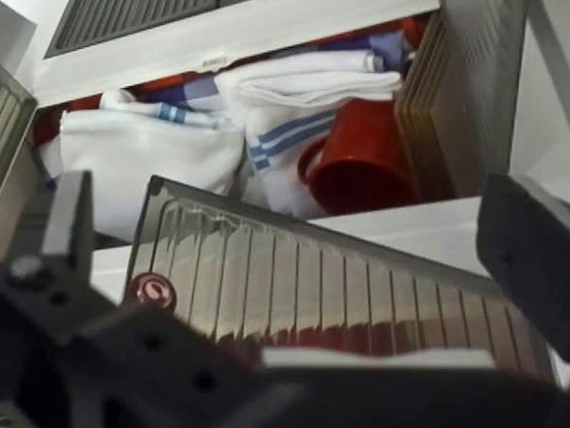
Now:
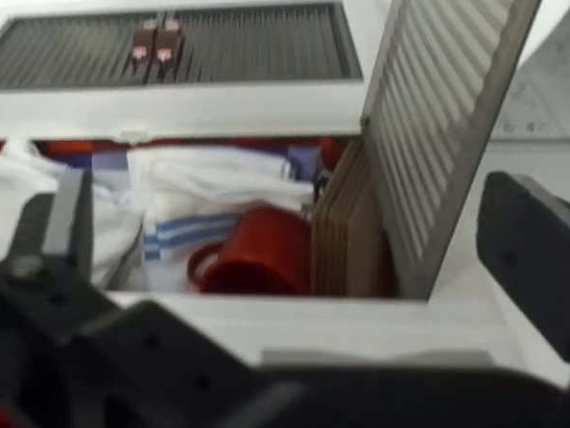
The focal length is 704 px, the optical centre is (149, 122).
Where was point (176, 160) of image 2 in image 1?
[260, 77]
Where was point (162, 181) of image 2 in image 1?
[252, 99]
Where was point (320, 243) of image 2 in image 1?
[408, 133]
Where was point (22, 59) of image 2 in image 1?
[104, 2]
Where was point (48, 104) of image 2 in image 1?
[131, 48]
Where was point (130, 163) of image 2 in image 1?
[219, 87]
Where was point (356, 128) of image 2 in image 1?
[434, 2]
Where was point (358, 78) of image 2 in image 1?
out of view
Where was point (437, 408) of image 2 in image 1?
on the gripper
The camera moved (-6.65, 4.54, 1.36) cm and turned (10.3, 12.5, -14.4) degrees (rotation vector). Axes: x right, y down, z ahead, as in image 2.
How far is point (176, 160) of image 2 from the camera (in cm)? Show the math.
Match in image 1: (260, 77)
Lens distortion: small
Corrected for the turn = (260, 77) rotated by (-10.3, -12.5, 14.4) degrees = (99, 213)
Disparity in x = 99 - 176 = -77 px
Pixels from centre = 99 - 149 = -50 px
Depth = (focal length · move right - pixels from centre · move ahead) / disparity = (704 · (-6.65) - (-50) · 1.36) / (-77) = (-4681.6 - (-68)) / (-77) = -4613.6 / (-77) = 59.9 cm
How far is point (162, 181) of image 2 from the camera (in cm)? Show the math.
Match in image 1: (252, 99)
Lens distortion: small
Corrected for the turn = (252, 99) rotated by (-10.3, -12.5, 14.4) degrees = (86, 232)
Disparity in x = 86 - 162 = -76 px
Pixels from centre = 86 - 149 = -63 px
Depth = (focal length · move right - pixels from centre · move ahead) / disparity = (704 · (-6.65) - (-63) · 1.36) / (-76) = (-4681.6 - (-85.68)) / (-76) = -4595.92 / (-76) = 60.5 cm
